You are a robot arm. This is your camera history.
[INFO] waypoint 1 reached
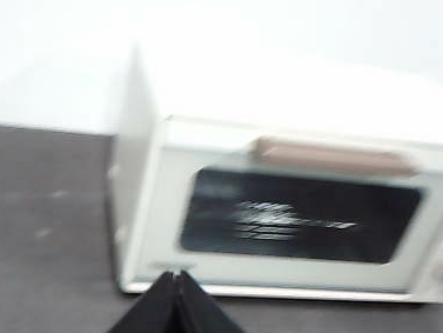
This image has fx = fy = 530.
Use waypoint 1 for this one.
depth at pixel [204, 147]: 42.1 cm.
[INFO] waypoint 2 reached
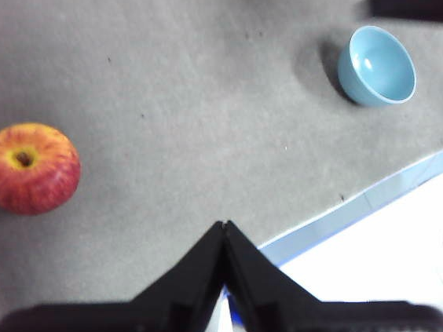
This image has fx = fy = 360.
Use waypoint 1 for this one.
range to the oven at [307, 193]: 47.6 cm.
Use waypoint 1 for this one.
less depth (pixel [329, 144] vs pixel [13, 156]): Pixel [329, 144].
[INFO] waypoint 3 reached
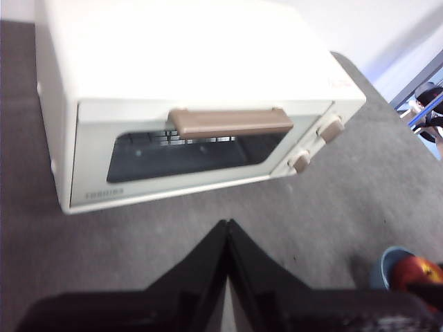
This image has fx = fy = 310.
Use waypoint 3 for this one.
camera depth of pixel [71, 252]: 35.7 cm.
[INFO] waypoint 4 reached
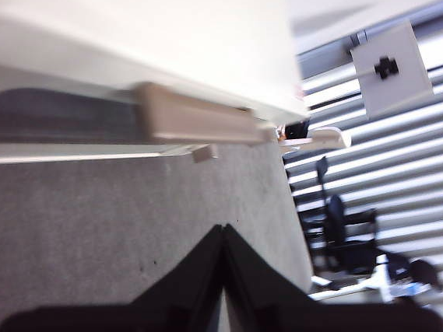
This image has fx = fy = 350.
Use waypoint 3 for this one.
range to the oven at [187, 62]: 31.1 cm.
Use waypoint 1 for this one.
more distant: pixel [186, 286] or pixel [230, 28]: Pixel [230, 28].
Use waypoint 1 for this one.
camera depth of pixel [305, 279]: 52.5 cm.
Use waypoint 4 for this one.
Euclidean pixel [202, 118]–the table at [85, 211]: 20.9 cm.
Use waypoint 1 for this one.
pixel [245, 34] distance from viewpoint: 78.3 cm.
